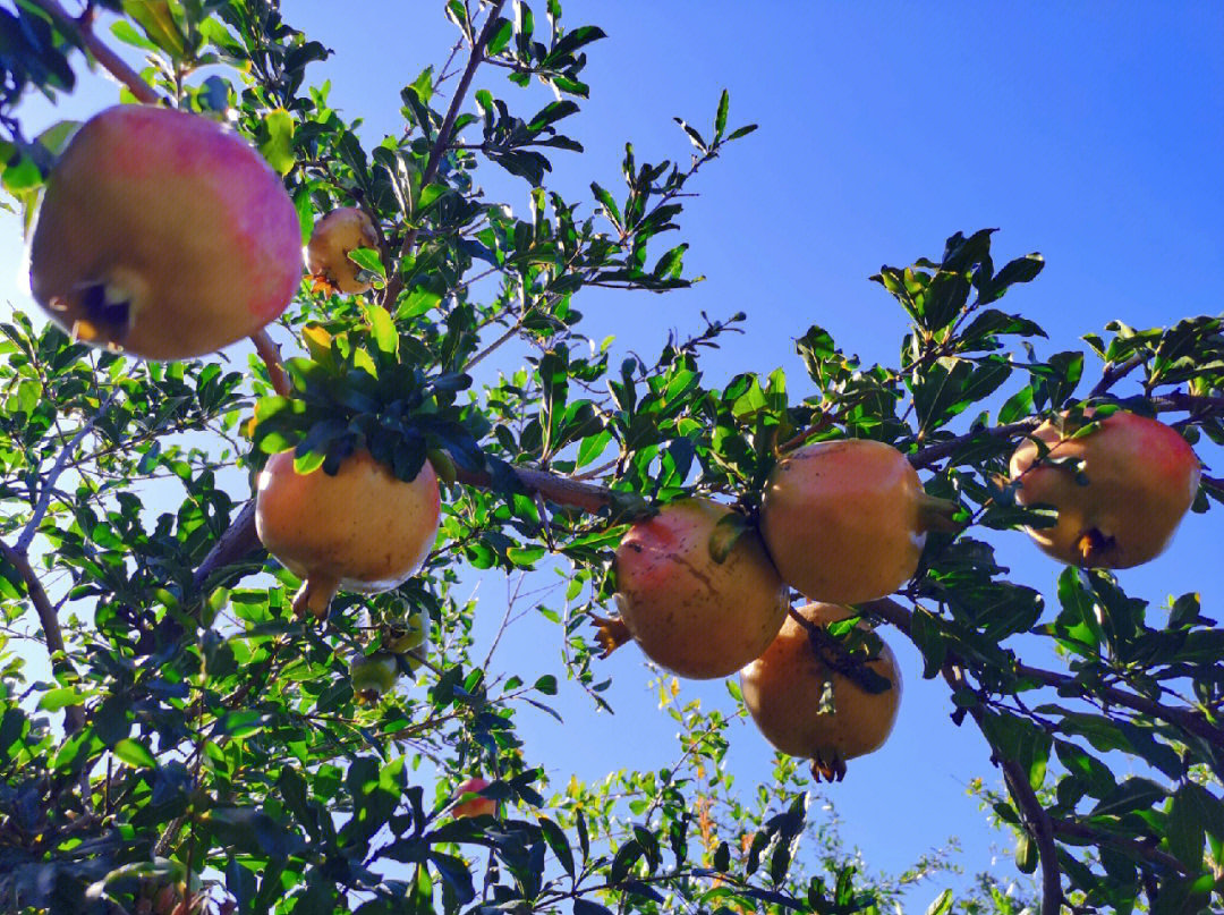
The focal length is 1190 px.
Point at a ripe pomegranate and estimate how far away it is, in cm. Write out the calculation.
Pixel: (164, 235)
Edge pixels: (40, 213), (302, 262)
Span in the image = √((302 - 40)² + (262 - 213)²) = 267 px
Physical span ≈ 9.0 cm
Depth = focal length × physical span / span in the image = 1190 × 9.0 / 267 = 40.1 cm
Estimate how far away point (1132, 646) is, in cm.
55.3
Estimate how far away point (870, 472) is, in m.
0.485
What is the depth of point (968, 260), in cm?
52.0
